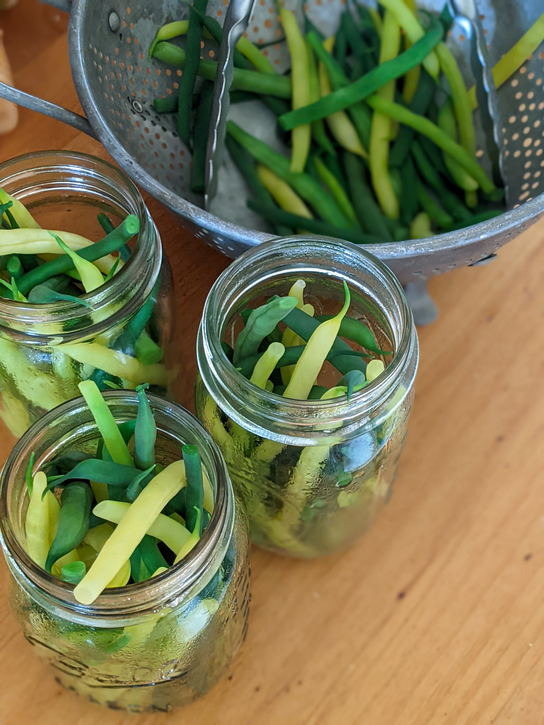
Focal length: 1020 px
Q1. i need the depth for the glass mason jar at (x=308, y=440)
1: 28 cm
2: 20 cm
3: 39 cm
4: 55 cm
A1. 3

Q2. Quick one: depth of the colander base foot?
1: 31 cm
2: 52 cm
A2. 2

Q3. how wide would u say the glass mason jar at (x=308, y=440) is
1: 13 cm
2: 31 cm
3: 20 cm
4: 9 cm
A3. 4

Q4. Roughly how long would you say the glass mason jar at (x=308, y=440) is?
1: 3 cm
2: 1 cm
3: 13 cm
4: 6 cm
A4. 3

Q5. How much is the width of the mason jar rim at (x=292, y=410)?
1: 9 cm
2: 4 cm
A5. 1

